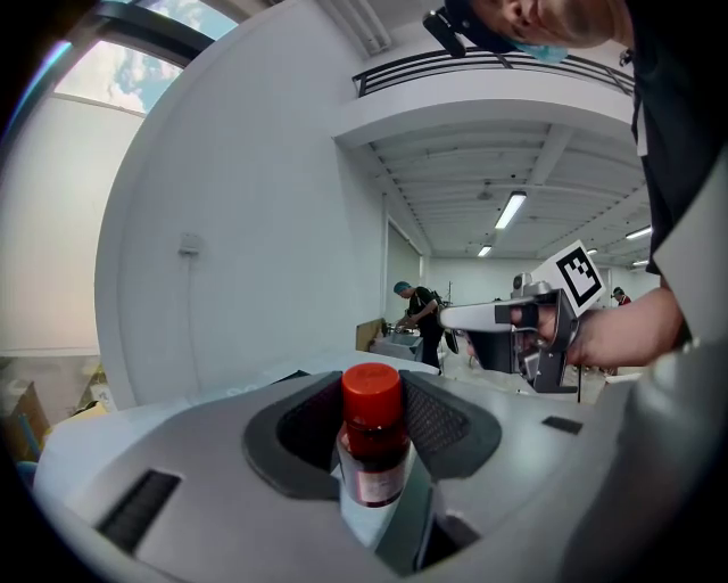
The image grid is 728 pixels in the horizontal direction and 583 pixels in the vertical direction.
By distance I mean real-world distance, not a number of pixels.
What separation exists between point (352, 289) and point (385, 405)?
154.0 cm

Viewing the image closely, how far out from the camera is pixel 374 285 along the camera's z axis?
6.826 ft

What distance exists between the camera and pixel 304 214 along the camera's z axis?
1.049 meters

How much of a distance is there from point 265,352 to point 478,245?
5590 mm

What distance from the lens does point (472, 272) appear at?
494.9 centimetres

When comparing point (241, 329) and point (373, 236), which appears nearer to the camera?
point (241, 329)

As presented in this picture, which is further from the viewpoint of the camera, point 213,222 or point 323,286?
point 323,286

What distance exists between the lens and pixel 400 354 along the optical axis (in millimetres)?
1709

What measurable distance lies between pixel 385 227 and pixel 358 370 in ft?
7.678

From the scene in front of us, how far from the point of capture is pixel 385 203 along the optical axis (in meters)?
2.225

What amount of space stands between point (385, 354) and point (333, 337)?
68.9cm

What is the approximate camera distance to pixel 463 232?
3.899m

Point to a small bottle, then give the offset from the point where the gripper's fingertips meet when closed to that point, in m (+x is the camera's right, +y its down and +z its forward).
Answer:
(372, 448), offset (-0.004, 0.047, -0.024)

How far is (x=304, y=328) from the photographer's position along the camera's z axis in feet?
3.598

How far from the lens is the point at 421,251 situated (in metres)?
4.977

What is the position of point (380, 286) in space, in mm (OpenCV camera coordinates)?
(186, -47, 2243)

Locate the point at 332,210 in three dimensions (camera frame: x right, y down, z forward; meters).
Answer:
(-0.273, -0.648, 1.302)

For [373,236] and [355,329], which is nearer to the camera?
[355,329]
